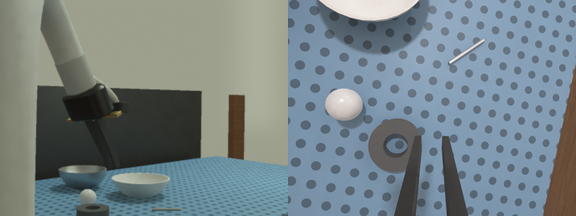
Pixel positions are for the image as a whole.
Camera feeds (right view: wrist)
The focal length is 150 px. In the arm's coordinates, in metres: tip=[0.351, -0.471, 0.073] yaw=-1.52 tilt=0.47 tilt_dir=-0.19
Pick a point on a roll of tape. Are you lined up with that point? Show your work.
Roll of tape: pixel (381, 149)
Spot straight below the gripper: (423, 125)
Error right in the picture ≈ -0.055 m
Error up in the picture ≈ -0.028 m
Picture right, in the arm's axes = (cos(yaw), sin(yaw)) = (cos(-1.52), sin(-1.52)) = (0.051, -0.999)
Picture up, in the arm's axes = (-sin(yaw), cos(yaw)) = (0.999, 0.051)
Move = error right × picture right + error up × picture up = -0.055 × (0.051, -0.999) + (-0.028) × (0.999, 0.051) = (-0.031, 0.054) m
New position = tip + move = (0.351, -0.471) + (-0.031, 0.054) = (0.320, -0.417) m
Length of the move = √((-0.031)² + 0.054²) = 0.062 m
Lined up (within 0.02 m)? 0.062 ≥ 0.02, so no
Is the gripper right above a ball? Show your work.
Ball: pixel (344, 104)
Spot straight below the gripper: (423, 125)
Error right in the picture ≈ -0.092 m
Error up in the picture ≈ 0.029 m
Picture right, in the arm's axes = (cos(yaw), sin(yaw)) = (cos(-1.52), sin(-1.52)) = (0.051, -0.999)
Picture up, in the arm's axes = (-sin(yaw), cos(yaw)) = (0.999, 0.051)
Move = error right × picture right + error up × picture up = -0.092 × (0.051, -0.999) + 0.029 × (0.999, 0.051) = (0.024, 0.093) m
New position = tip + move = (0.351, -0.471) + (0.024, 0.093) = (0.375, -0.378) m
Length of the move = √(0.024² + 0.093²) = 0.096 m
Lined up (within 0.02 m)? 0.096 ≥ 0.02, so no
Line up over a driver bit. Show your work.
Driver bit: pixel (466, 51)
Spot straight below the gripper: (423, 125)
Error right in the picture ≈ 0.062 m
Error up in the picture ≈ 0.109 m
Picture right, in the arm's axes = (cos(yaw), sin(yaw)) = (cos(-1.52), sin(-1.52)) = (0.051, -0.999)
Picture up, in the arm's axes = (-sin(yaw), cos(yaw)) = (0.999, 0.051)
Move = error right × picture right + error up × picture up = 0.062 × (0.051, -0.999) + 0.109 × (0.999, 0.051) = (0.112, -0.056) m
New position = tip + move = (0.351, -0.471) + (0.112, -0.056) = (0.463, -0.527) m
Length of the move = √(0.112² + (-0.056)²) = 0.125 m
Already lined up (within 0.02 m)? 0.125 ≥ 0.02, so no
